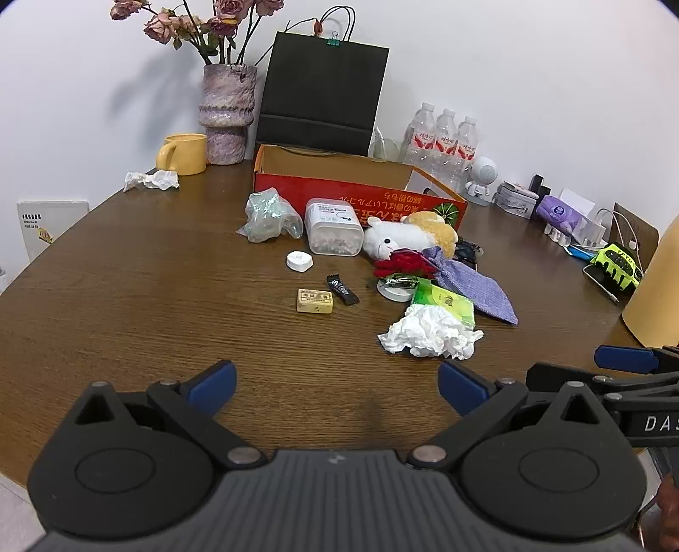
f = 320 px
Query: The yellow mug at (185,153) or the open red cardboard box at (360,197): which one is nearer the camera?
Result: open red cardboard box
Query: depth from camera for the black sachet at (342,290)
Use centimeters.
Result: 31.3
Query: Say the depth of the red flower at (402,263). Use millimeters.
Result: 306
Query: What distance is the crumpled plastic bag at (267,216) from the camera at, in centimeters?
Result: 35.2
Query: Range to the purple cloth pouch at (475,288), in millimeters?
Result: 345
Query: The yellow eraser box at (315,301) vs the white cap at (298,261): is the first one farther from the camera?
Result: No
